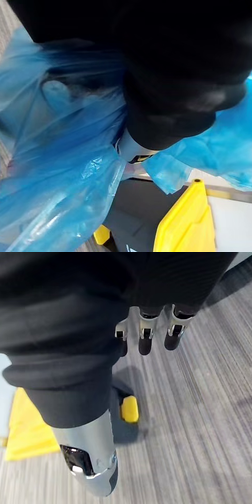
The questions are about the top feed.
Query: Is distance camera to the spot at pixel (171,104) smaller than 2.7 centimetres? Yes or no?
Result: No.
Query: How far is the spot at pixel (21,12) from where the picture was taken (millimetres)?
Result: 74 millimetres.
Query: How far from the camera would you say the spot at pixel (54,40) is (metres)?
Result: 0.081 metres.
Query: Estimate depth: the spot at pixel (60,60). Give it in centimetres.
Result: 9.2 centimetres.
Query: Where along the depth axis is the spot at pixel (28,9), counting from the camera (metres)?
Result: 0.071 metres.
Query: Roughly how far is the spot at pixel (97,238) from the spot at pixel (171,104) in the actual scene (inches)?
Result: 29.2 inches.
